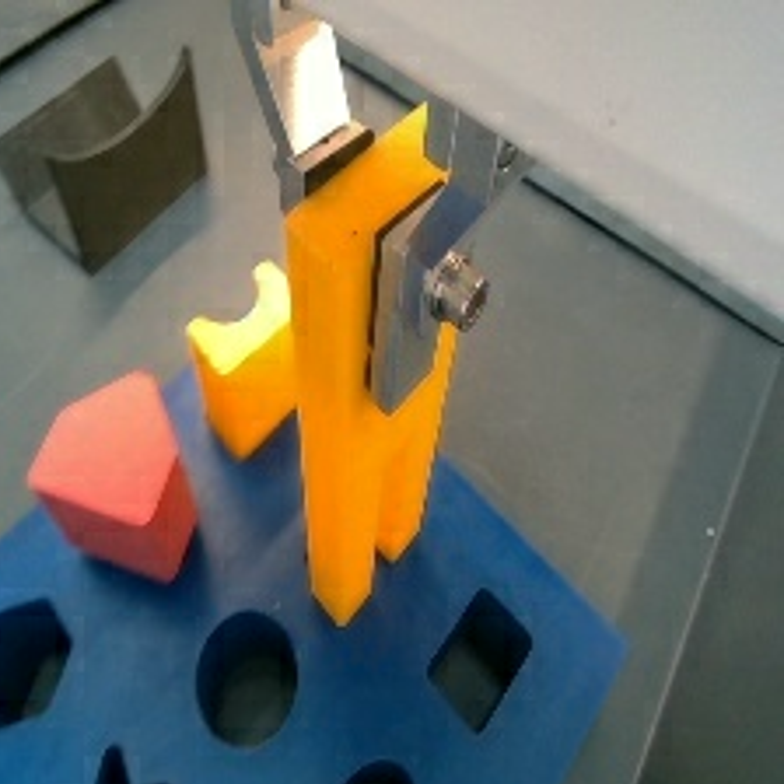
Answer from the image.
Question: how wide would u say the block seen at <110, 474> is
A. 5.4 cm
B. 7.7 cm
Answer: A

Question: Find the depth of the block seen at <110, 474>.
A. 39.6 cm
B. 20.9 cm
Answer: B

